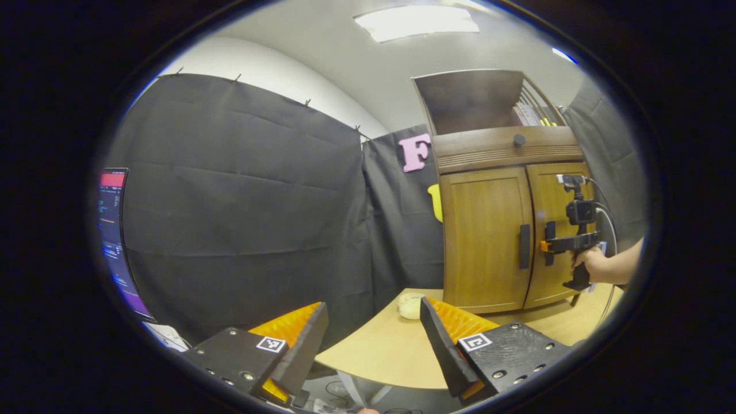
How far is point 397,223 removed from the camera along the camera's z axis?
1220 mm

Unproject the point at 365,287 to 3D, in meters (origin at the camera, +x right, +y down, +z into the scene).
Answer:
(-0.018, 0.641, 1.225)

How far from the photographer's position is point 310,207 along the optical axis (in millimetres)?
1017

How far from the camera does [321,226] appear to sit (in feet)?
3.464

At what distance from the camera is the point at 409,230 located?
3.867 ft

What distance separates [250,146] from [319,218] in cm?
61.2

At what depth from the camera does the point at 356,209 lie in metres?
1.299

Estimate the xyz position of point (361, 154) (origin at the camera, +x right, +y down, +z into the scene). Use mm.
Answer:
(-48, -509, 1427)

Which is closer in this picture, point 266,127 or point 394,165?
point 266,127

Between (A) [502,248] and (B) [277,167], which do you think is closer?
(A) [502,248]

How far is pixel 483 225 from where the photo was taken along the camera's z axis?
42.3 centimetres

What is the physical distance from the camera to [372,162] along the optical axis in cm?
134.5

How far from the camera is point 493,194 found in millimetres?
412

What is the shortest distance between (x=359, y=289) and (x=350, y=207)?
66.2 centimetres

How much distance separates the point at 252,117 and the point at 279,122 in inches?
7.14

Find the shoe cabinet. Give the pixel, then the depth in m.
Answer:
[489, 230], 0.413 m

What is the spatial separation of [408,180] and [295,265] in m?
0.930

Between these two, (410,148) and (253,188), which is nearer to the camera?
(253,188)
